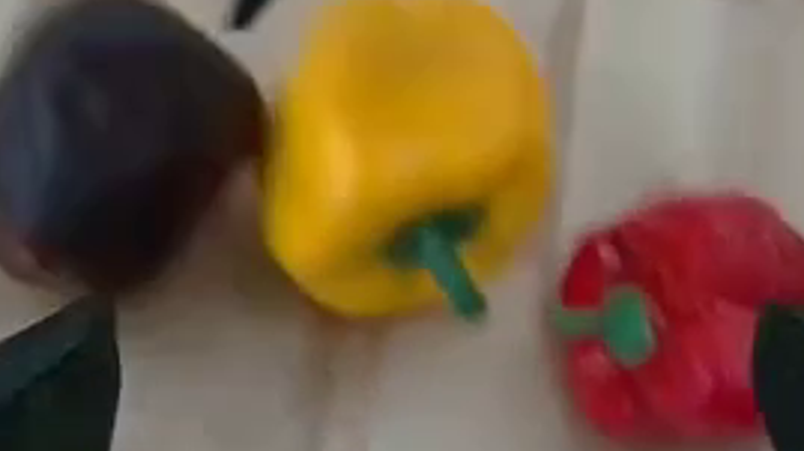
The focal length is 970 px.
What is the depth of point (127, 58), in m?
0.225
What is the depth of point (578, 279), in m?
0.268
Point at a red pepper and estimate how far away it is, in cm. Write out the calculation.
Pixel: (679, 318)
Endpoints: (594, 426), (776, 212)
Apparent size = √((776 - 594)² + (426 - 212)²) = 281 px
Real size ≈ 7.2 cm
Depth = focal length × real size / apparent size = 970 × 7.2 / 281 = 24.9 cm
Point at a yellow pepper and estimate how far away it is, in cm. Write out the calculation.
Pixel: (407, 147)
Endpoints: (267, 152), (551, 152)
Apparent size = 551 - 267 = 284 px
Real size ≈ 7.0 cm
Depth = focal length × real size / apparent size = 970 × 7.0 / 284 = 23.9 cm
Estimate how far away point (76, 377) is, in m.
0.092
